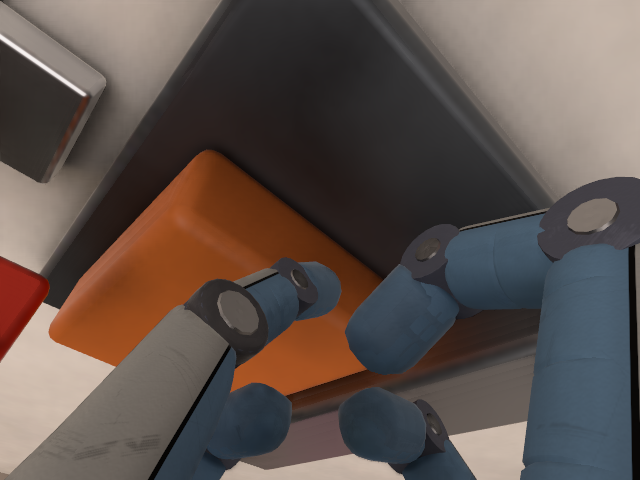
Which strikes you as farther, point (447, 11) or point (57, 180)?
point (57, 180)

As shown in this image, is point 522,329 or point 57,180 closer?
point 522,329

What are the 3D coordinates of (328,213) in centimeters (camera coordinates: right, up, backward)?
(0.4, 1.4, -20.5)

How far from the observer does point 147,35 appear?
0.178m

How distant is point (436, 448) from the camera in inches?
4.47

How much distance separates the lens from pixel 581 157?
20.0 centimetres

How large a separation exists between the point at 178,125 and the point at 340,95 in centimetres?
7.3

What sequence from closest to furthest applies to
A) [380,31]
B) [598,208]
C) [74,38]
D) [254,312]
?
[598,208] < [254,312] < [380,31] < [74,38]

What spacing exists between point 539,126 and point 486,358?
0.113 metres

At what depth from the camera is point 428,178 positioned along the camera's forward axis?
7.17 inches

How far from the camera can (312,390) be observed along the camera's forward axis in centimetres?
25.8

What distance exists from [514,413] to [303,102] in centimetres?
19.5

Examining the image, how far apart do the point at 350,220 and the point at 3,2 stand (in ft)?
0.603

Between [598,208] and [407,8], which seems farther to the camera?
[407,8]

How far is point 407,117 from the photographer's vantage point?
16.1 centimetres

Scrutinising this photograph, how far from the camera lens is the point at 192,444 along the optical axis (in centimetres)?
5.6

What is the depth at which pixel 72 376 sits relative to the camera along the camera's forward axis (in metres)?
0.489

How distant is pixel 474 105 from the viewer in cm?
16.2

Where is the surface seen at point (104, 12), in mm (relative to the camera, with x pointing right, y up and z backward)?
(-94, 99, -173)

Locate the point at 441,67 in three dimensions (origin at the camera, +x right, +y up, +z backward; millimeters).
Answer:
(46, 66, -152)

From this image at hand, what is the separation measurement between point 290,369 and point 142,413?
7.20 inches

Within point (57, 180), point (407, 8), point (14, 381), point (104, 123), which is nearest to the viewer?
point (407, 8)
